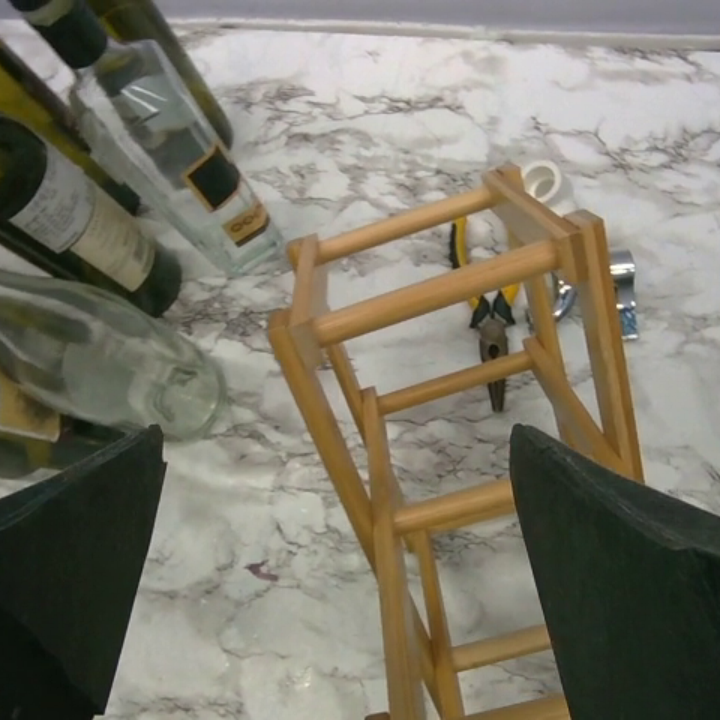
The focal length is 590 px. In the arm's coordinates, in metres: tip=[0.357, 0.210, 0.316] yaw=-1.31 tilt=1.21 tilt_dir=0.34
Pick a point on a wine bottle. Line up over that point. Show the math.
Wine bottle: pixel (3, 180)
Going straight down, the gripper lands at: (408, 499)
Gap right in the image ≈ -0.233 m
Gap up in the image ≈ 0.193 m
Image right, in the arm's axes = (cos(yaw), sin(yaw)) = (cos(-1.31), sin(-1.31)) = (0.258, -0.966)
Image up, in the arm's axes = (-sin(yaw), cos(yaw)) = (0.966, 0.258)
Move = gap right * image right + gap up * image up = -0.233 * (0.258, -0.966) + 0.193 * (0.966, 0.258) = (0.126, 0.275) m
New position = tip + move = (0.357, 0.210) + (0.126, 0.275) = (0.483, 0.485) m
Length of the move = sqrt(0.126^2 + 0.275^2) = 0.302 m
Lined up already (within 0.02 m)? 0.302 >= 0.02, so no
